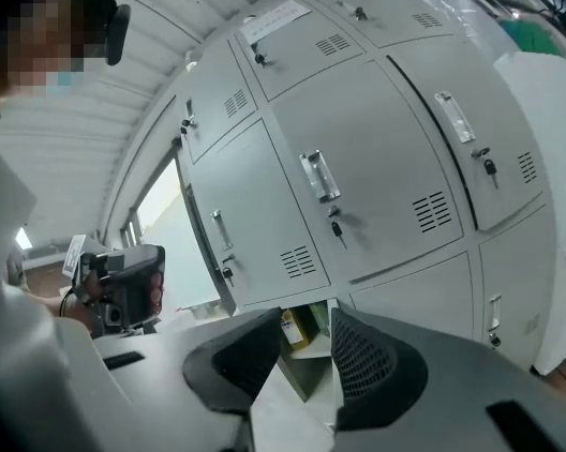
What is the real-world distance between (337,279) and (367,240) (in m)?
0.102

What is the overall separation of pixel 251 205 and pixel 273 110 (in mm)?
229

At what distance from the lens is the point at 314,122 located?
0.304 metres

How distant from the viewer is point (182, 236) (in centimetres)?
174.0

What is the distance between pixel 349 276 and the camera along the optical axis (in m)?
0.298

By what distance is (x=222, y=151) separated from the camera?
41.3 centimetres

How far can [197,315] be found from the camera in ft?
7.322

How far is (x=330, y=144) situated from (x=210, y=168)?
32.8 cm

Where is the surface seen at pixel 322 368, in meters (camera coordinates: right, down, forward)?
(0.135, 0.553, 0.488)

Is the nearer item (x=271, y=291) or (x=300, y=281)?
(x=300, y=281)

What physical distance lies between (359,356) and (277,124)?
409 millimetres

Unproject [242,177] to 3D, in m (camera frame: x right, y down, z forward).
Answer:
(-0.099, -0.118, 0.389)

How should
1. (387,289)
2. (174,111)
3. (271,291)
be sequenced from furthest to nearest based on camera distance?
(174,111), (271,291), (387,289)

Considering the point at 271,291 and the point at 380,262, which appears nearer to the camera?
the point at 380,262

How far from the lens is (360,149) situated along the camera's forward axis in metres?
0.271

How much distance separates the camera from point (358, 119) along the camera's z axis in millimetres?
265

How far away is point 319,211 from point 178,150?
6.455 ft

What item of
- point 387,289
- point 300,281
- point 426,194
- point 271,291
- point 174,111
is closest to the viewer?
point 426,194

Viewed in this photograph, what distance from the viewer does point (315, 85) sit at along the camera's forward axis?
0.960ft

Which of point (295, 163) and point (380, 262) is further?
point (295, 163)

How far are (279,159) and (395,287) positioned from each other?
36.4cm

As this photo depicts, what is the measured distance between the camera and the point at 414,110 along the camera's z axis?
0.705 ft

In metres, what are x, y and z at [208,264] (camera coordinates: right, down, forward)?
(-0.710, 0.353, 1.476)
